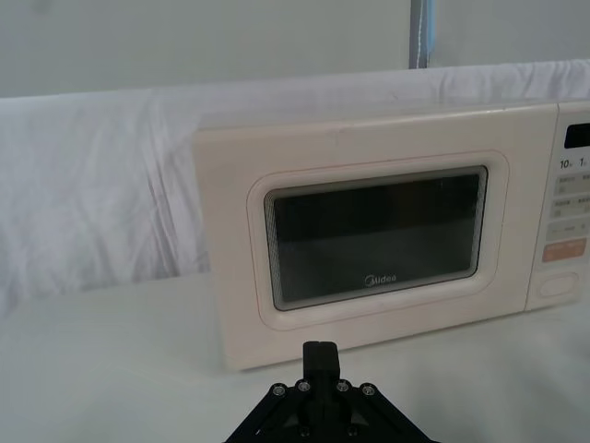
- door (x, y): 378,234
